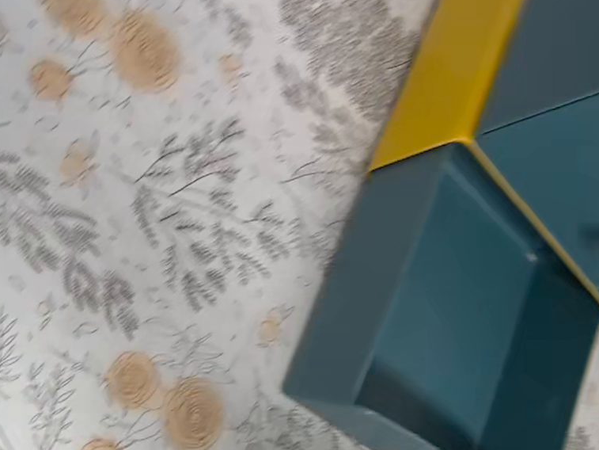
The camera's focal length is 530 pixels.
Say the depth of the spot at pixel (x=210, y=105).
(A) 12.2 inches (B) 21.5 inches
A
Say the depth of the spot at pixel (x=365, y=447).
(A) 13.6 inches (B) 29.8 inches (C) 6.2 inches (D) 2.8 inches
A
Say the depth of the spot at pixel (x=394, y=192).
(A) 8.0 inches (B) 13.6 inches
B
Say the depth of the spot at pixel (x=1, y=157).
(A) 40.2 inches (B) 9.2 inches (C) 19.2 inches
B
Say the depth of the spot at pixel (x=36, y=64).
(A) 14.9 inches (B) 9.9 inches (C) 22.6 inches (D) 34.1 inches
B
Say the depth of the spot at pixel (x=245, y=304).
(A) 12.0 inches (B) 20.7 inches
A
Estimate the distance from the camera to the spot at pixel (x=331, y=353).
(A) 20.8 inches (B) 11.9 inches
B
